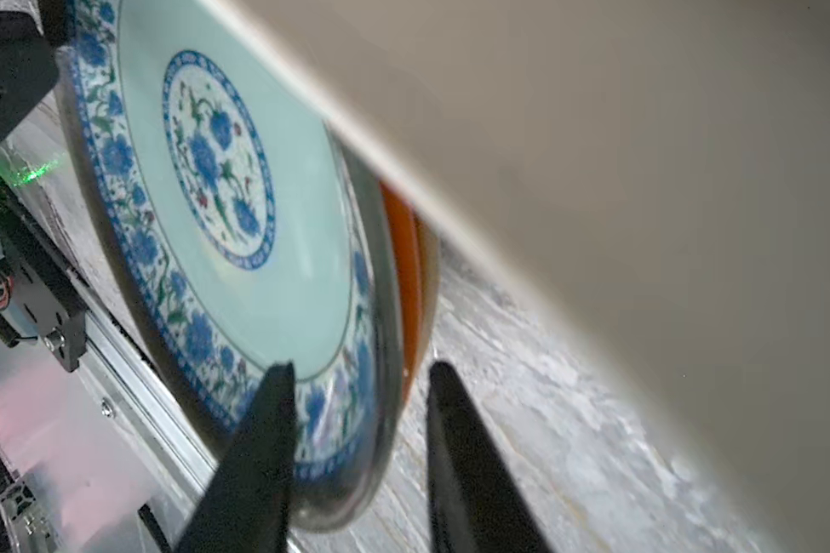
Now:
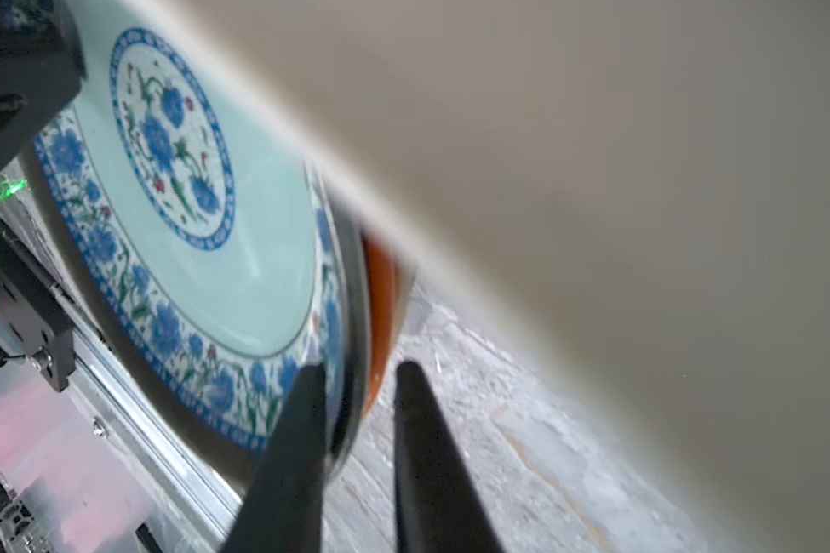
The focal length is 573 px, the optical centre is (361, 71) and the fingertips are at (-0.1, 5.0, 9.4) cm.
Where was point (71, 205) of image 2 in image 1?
[118, 207]
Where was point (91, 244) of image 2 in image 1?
[133, 246]
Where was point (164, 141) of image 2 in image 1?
[210, 160]
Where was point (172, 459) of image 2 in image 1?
[178, 443]
